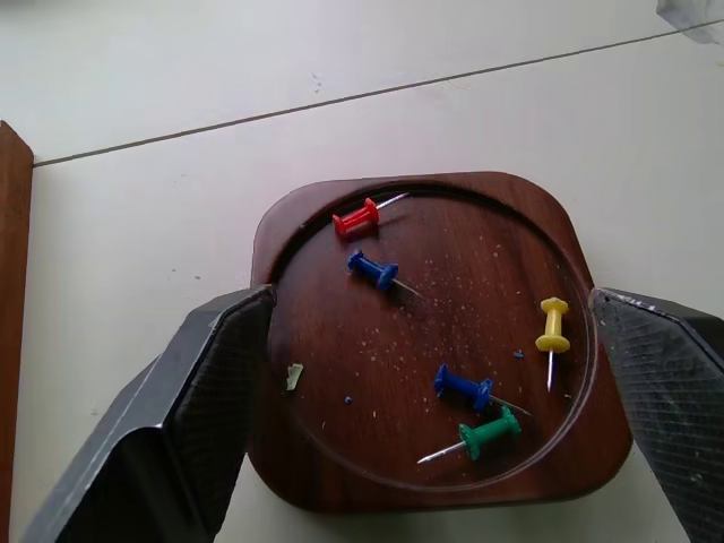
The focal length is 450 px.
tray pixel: x=453, y=215
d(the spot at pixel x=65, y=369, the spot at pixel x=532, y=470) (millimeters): 137
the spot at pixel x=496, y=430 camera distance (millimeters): 117
